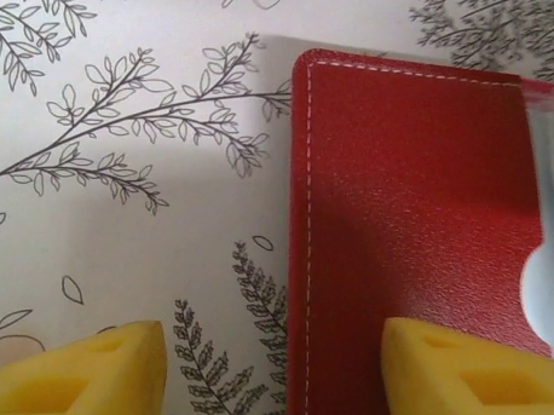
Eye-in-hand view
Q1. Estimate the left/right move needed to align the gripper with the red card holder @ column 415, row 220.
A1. right by 3.2 centimetres

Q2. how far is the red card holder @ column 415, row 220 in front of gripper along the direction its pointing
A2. 2.1 centimetres

